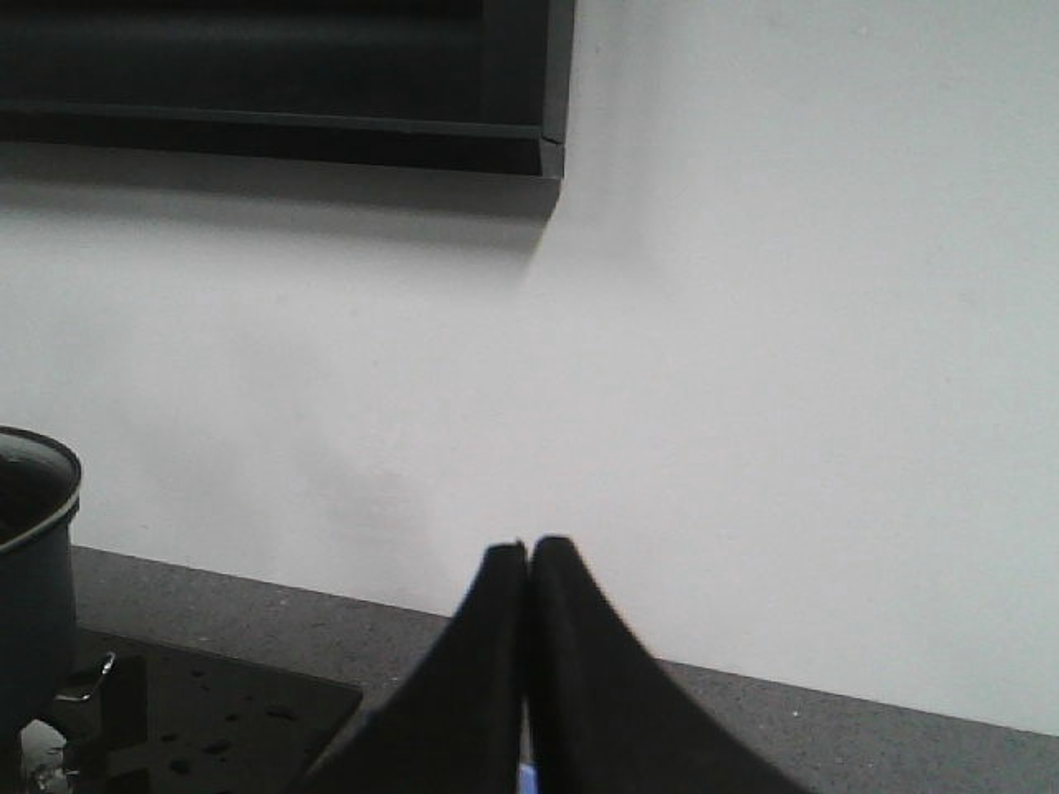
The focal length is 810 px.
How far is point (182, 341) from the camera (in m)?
0.579
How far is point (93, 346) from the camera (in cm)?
59.6
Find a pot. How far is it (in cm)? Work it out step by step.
Location: (38, 467)
Endpoints: (40, 435), (40, 710)
Size in the image = 710 - 435 = 275 px
Real size ~ 13.0 cm
Distance = focal length * real size / size in the image = 810 * 13.0 / 275 = 38.3 cm
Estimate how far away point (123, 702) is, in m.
0.391
